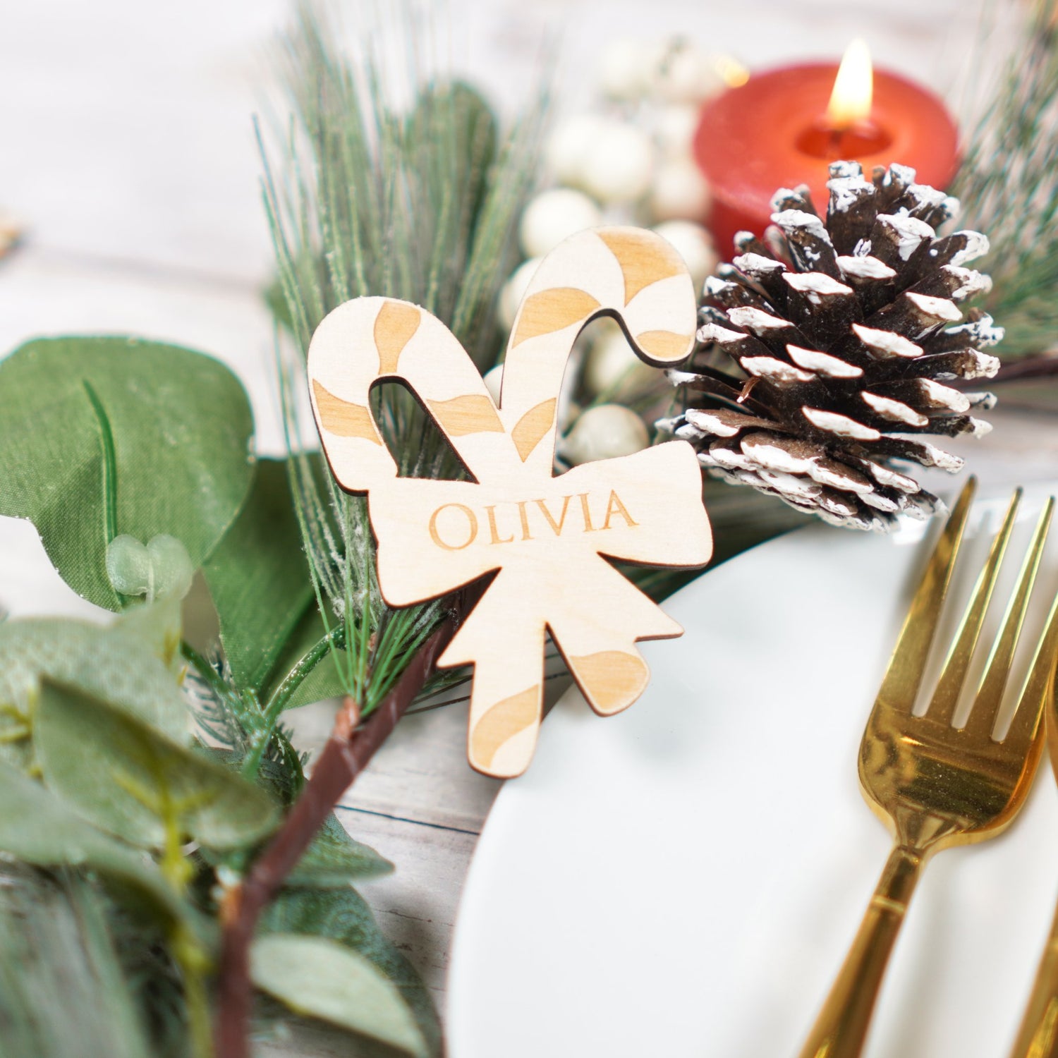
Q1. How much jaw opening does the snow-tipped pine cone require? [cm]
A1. 5.8

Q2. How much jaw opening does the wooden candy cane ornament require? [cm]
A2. 5.7

